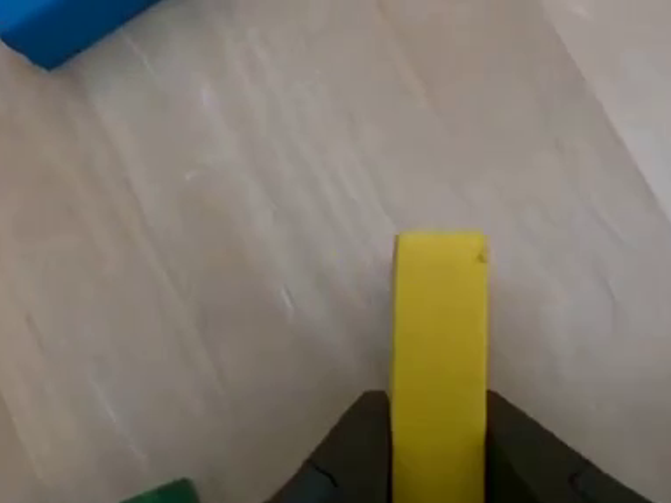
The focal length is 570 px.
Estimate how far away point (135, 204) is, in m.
0.120
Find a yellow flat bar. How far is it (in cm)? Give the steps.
Location: (437, 330)
Edges: (391, 429), (485, 429)
Apparent size = 485 - 391 = 94 px
True size ≈ 1.4 cm
Distance = focal length · true size / apparent size = 570 · 1.4 / 94 = 8.5 cm
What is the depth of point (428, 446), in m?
0.083
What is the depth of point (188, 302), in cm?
11.7
